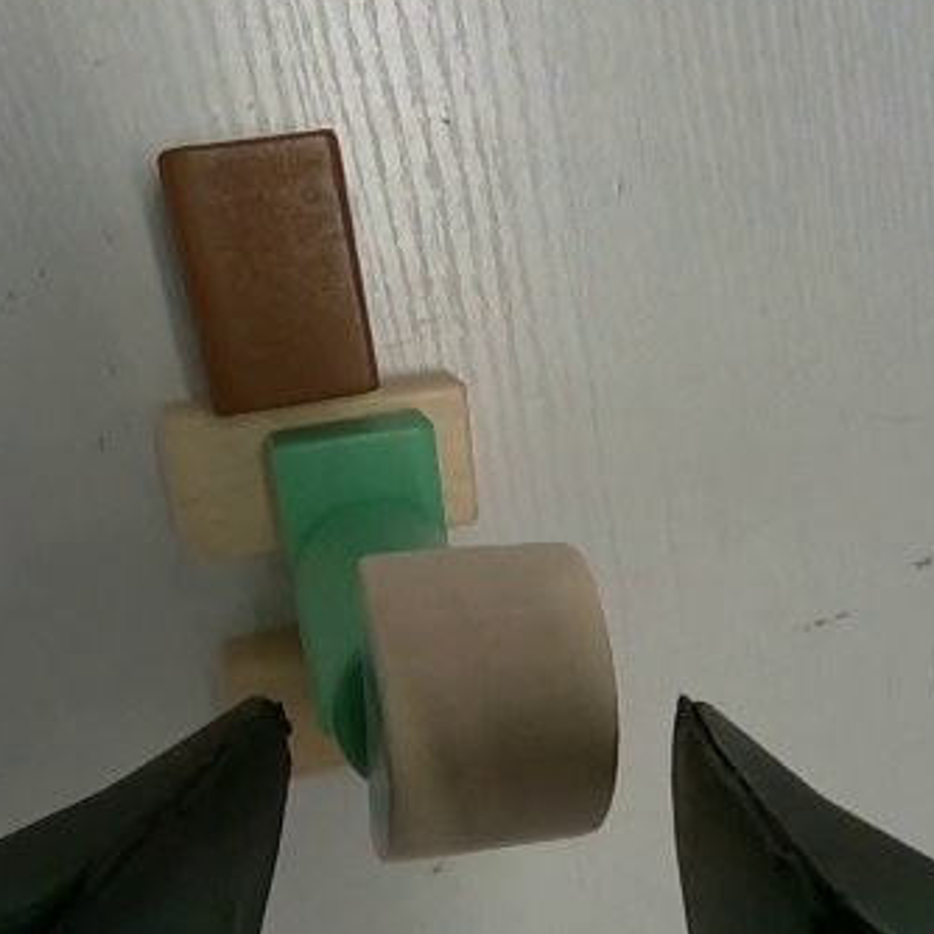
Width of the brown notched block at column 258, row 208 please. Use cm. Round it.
3 centimeters
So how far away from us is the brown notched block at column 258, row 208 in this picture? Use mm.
182 millimeters
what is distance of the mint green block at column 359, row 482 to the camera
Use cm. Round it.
20 centimeters
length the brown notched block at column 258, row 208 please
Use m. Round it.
0.04 meters
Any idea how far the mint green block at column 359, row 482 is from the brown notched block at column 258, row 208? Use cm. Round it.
5 centimeters
